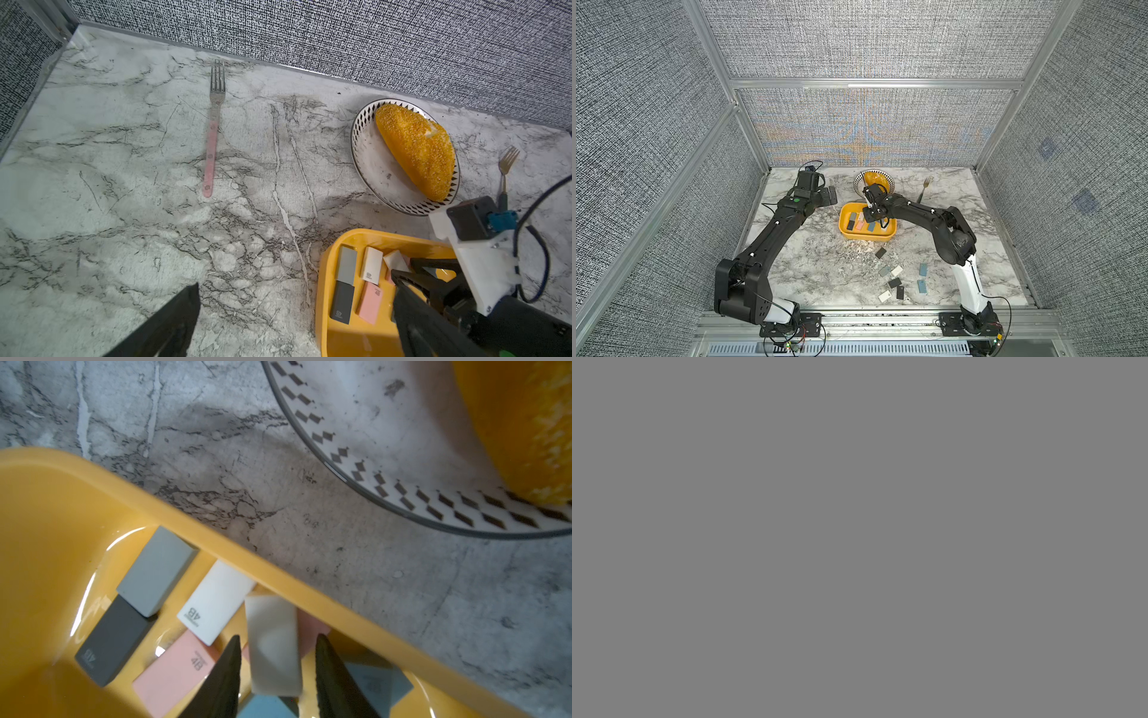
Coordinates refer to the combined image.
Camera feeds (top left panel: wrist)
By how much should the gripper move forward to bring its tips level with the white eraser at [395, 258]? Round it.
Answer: around 14 centimeters
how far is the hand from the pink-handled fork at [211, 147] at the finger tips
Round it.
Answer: around 25 centimeters
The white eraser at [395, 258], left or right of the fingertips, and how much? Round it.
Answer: 14 centimeters right
